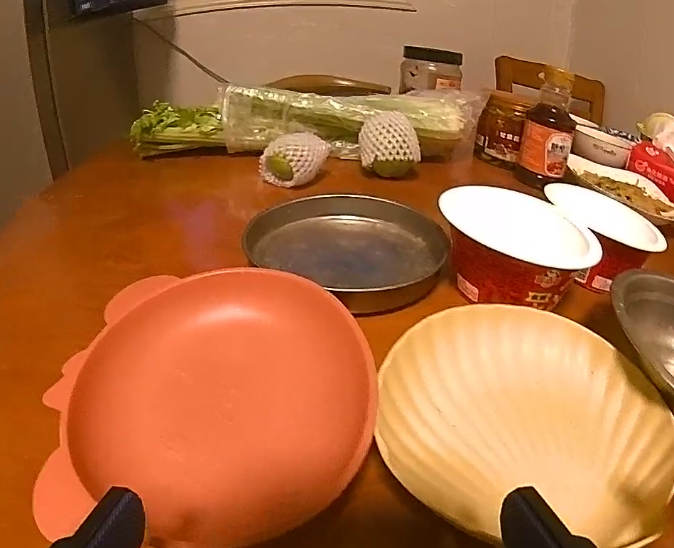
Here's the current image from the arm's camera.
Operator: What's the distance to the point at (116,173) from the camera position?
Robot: roughly 48.0 cm
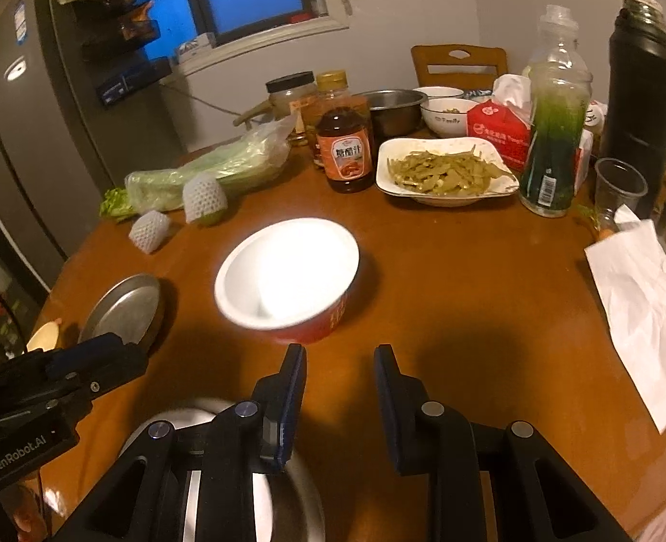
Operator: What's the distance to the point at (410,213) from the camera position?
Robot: roughly 31.2 cm
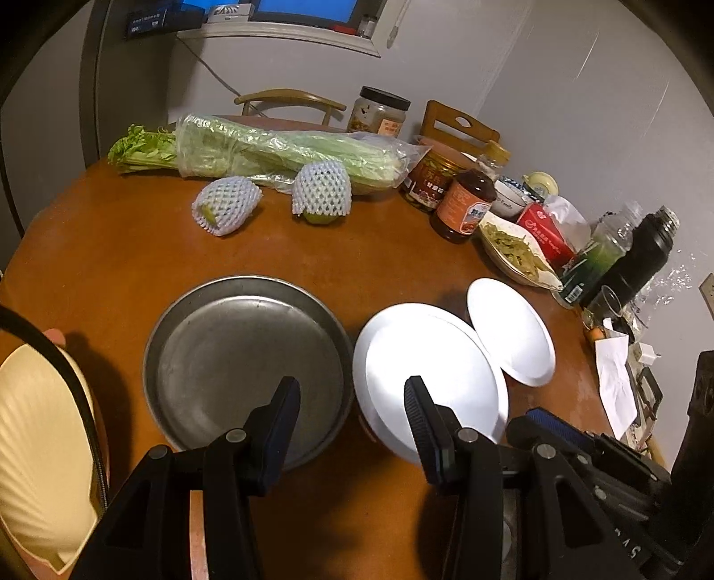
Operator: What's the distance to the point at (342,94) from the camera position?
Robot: roughly 97.0 cm
